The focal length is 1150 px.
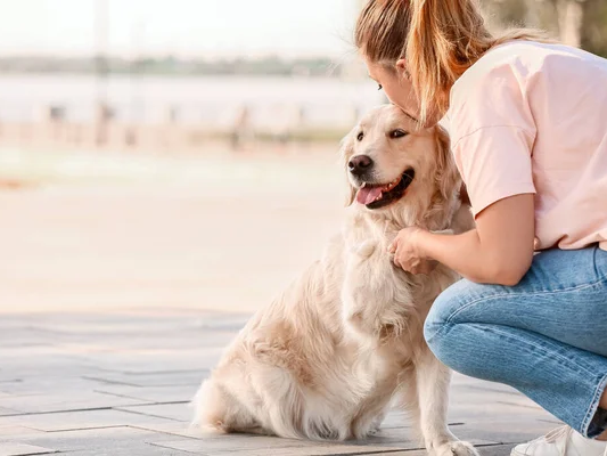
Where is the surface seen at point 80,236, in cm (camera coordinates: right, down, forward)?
(-272, 10, 1404)

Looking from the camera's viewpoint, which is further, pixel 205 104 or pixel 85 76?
pixel 85 76

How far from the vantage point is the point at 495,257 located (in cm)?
308

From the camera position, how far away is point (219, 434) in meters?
4.25

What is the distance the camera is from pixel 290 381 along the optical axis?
4.21 meters

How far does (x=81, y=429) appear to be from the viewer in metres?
4.21

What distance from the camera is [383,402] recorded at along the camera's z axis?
4.13m

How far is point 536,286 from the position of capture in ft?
10.4

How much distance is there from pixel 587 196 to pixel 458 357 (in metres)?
0.65

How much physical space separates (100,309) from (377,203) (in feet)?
15.1

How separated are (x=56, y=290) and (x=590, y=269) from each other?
6.82m

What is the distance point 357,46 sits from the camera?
12.0 ft

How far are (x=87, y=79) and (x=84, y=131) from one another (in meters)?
26.5

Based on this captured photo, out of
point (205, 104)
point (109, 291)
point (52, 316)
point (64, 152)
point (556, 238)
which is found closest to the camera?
point (556, 238)

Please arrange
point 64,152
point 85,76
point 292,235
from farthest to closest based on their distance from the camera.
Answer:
point 85,76, point 64,152, point 292,235

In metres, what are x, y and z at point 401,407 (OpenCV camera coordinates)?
(0.35, 0.64, 4.07)

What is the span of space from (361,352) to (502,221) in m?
1.15

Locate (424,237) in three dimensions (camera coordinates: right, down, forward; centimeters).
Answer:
(36, 3, 342)

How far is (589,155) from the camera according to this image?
120 inches

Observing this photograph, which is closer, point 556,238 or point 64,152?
point 556,238

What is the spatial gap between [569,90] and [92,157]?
3097 cm

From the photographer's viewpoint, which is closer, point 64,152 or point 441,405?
point 441,405

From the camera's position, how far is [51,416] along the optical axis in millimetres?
4445
